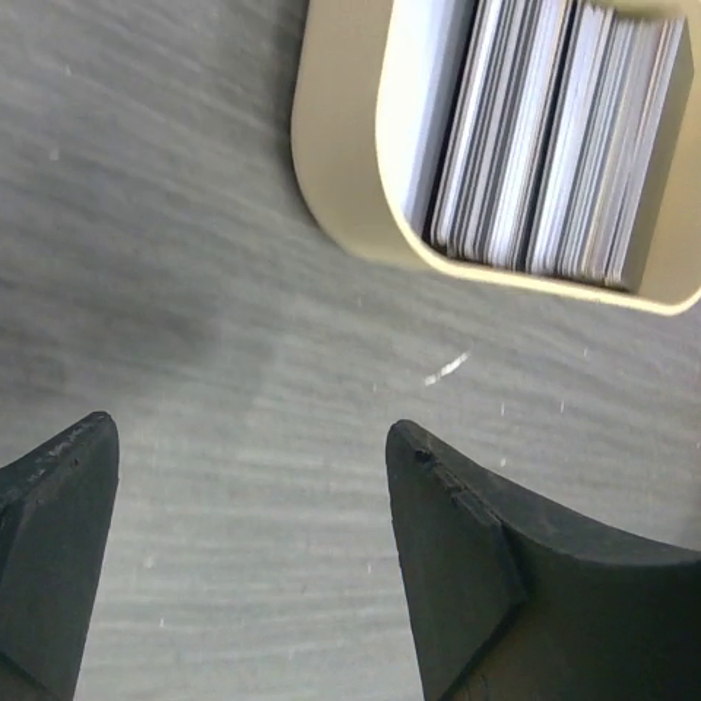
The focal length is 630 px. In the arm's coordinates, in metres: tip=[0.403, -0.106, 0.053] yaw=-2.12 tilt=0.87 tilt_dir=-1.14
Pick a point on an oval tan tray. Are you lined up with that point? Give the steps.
Oval tan tray: pixel (361, 57)
Where the gripper would land if it went straight down: (181, 398)
Error right in the image ~ 0.025 m
Error up in the image ~ 0.083 m
Image right, in the arm's axes = (cos(yaw), sin(yaw)) = (cos(-2.12), sin(-2.12)) = (-0.522, -0.853)
Image up, in the arm's axes = (-sin(yaw), cos(yaw)) = (0.853, -0.522)
Move = error right * image right + error up * image up = 0.025 * (-0.522, -0.853) + 0.083 * (0.853, -0.522) = (0.058, -0.065) m
Target = tip + move = (0.403, -0.106) + (0.058, -0.065) = (0.461, -0.171) m
Distance to move = sqrt(0.058**2 + (-0.065)**2) = 0.087 m
Lined up (within 0.02 m)? 0.087 >= 0.02, so no
